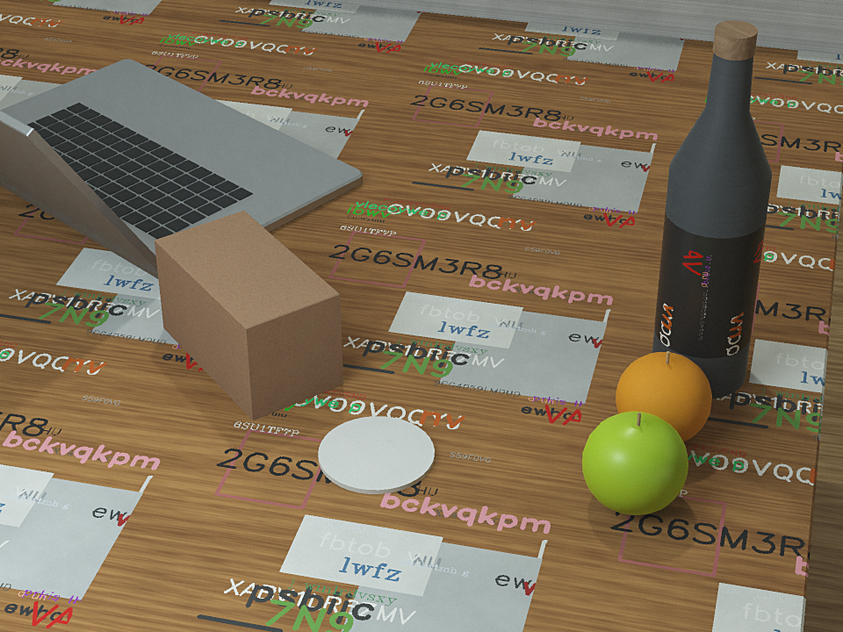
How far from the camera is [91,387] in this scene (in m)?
1.373

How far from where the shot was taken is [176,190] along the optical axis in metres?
1.603

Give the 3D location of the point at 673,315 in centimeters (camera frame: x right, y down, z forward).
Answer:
(19.5, 0.0, 132.9)

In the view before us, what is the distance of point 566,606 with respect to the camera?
3.834 ft

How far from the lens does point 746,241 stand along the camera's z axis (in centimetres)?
128.1

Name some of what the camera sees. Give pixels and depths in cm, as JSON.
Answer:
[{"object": "bottle", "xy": [716, 223], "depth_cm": 126.7}, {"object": "laptop", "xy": [155, 161], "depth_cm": 164.9}]

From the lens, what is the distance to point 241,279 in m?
1.341

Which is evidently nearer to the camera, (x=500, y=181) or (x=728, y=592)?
(x=728, y=592)

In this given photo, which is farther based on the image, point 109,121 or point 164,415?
point 109,121

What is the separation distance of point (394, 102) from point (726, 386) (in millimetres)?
567

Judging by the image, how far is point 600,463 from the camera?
1214 millimetres

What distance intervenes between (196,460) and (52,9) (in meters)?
0.845

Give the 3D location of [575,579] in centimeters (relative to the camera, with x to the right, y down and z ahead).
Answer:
(10.7, 18.3, 119.1)

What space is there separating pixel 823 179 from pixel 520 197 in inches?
11.53

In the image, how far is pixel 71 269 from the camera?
151.4cm

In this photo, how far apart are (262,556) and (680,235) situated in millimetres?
390

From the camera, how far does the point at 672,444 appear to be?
121.5 cm

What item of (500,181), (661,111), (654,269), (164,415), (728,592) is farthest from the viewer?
(661,111)
